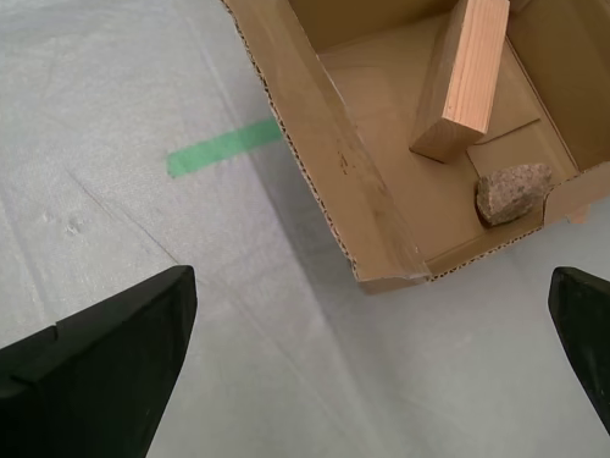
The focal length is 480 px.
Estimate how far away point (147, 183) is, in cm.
34.9
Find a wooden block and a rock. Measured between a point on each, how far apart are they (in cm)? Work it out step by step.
Wooden block: at (459, 87), depth ≈ 35.0 cm
Rock: at (508, 192), depth ≈ 38.4 cm
Offset across the image ≈ 9.0 cm
Depth offset = 38.4 - 35.0 = 3.4 cm
Total distance = √(offset across the image² + depth offset²) = √(9.0² + 3.4²) = 9.6 cm
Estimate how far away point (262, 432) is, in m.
0.33
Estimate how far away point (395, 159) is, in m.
0.40
